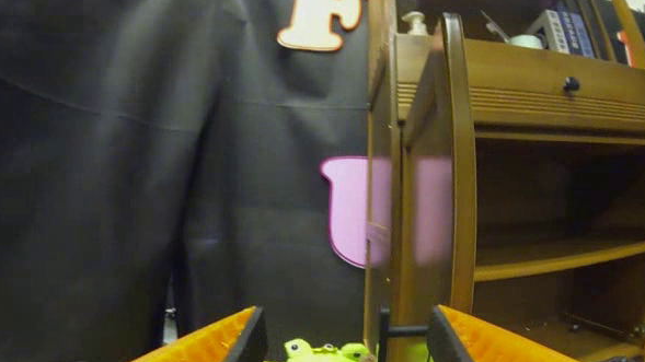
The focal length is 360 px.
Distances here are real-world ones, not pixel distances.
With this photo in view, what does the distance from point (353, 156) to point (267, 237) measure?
0.956ft

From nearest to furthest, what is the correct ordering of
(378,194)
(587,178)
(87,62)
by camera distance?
(87,62)
(378,194)
(587,178)

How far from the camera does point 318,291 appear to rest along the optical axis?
0.797 m

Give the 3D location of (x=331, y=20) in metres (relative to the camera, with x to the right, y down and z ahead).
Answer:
(0.018, -0.475, 0.825)

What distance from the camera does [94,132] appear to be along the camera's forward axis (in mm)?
416

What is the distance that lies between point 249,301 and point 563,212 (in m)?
0.814

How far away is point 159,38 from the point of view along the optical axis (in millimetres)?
535

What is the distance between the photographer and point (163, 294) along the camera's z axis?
1.818 feet

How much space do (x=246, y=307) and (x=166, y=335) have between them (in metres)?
0.215

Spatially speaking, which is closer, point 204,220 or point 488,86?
point 488,86

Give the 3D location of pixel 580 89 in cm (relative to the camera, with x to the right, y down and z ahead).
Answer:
(39.8, -15.3, 41.5)

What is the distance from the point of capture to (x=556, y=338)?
2.053ft

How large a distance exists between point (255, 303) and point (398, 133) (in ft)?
1.954

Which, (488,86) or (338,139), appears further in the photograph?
(338,139)

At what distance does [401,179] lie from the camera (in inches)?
16.55

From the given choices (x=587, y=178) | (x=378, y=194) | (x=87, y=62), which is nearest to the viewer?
(x=87, y=62)

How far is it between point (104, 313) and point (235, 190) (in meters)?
0.446

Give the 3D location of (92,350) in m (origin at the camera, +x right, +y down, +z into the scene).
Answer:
(-0.333, 0.285, 0.366)

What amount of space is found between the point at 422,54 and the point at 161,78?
439 mm

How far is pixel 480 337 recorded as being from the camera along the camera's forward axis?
11.3 centimetres

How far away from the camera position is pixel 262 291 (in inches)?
31.07

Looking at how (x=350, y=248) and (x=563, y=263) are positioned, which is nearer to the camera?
(x=563, y=263)

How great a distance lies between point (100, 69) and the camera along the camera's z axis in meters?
0.416
